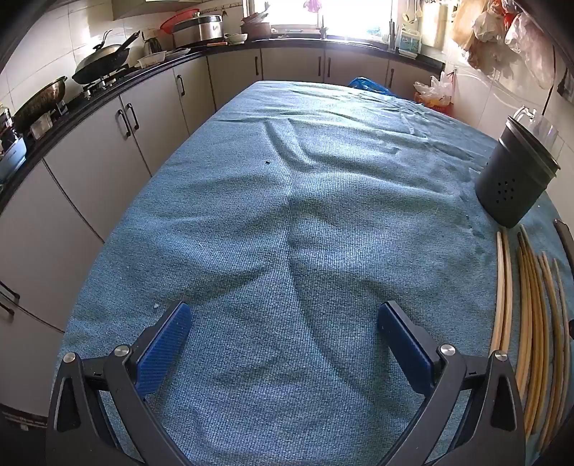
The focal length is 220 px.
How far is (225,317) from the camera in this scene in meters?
0.110

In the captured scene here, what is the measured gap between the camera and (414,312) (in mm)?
109

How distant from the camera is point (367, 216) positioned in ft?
0.501

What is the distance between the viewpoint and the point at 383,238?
141mm

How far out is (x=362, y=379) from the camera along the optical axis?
90mm

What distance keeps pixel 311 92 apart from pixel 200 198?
30.4 centimetres

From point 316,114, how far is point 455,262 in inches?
9.58

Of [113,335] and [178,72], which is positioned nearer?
[113,335]

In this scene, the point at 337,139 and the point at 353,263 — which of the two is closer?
the point at 353,263

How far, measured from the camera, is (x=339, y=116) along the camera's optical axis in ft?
0.864

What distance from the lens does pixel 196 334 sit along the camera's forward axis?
103 millimetres

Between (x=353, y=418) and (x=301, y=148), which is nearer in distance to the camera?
(x=353, y=418)

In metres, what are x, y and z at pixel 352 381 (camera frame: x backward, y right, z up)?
(-0.090, 0.033, -0.071)

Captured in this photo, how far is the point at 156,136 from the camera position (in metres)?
0.831

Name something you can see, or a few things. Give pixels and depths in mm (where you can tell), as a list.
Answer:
- cloth-covered table (287, 222): 148 mm
- dark counter (118, 86)

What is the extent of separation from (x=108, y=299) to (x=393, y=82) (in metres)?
1.462

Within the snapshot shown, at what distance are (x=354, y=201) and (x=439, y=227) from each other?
7.7 cm

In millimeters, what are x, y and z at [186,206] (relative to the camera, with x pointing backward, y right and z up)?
(-158, -77, 25)
